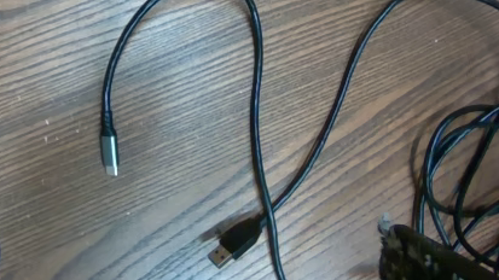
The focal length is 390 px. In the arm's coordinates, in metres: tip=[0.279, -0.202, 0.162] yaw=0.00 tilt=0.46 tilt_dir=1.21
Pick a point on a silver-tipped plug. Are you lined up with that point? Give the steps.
Silver-tipped plug: at (110, 153)
Where the gripper would land: (149, 145)
Offset right in the picture ~ -0.026 m
Offset up in the picture ~ -0.005 m
Picture right, in the arm's axes = (cos(yaw), sin(yaw)) = (cos(0.00), sin(0.00)) = (1.000, 0.000)
Picture up, in the arm's axes = (-sin(yaw), cos(yaw)) = (0.000, 1.000)
Move = offset right * picture right + offset up * picture up = -0.026 * (1.000, 0.000) + (-0.005) * (0.000, 1.000) = (-0.026, -0.005) m
New position = tip + move = (0.279, -0.202) + (-0.026, -0.005) = (0.253, -0.207) m
Distance to move = sqrt((-0.026)**2 + (-0.005)**2) = 0.026 m
Lined up (within 0.02 m)? 0.026 >= 0.02, so no
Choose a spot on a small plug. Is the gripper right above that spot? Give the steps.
Small plug: at (238, 238)
Where the gripper would land: (149, 145)
Offset right in the picture ~ 0.062 m
Offset up in the picture ~ -0.066 m
Picture right, in the arm's axes = (cos(yaw), sin(yaw)) = (cos(0.00), sin(0.00)) = (1.000, 0.000)
Picture up, in the arm's axes = (-sin(yaw), cos(yaw)) = (0.000, 1.000)
Move = offset right * picture right + offset up * picture up = 0.062 * (1.000, 0.000) + (-0.066) * (0.000, 1.000) = (0.062, -0.066) m
New position = tip + move = (0.279, -0.202) + (0.062, -0.066) = (0.341, -0.268) m
Distance to move = sqrt(0.062**2 + (-0.066)**2) = 0.091 m
Lined up (within 0.02 m)? 0.091 >= 0.02, so no
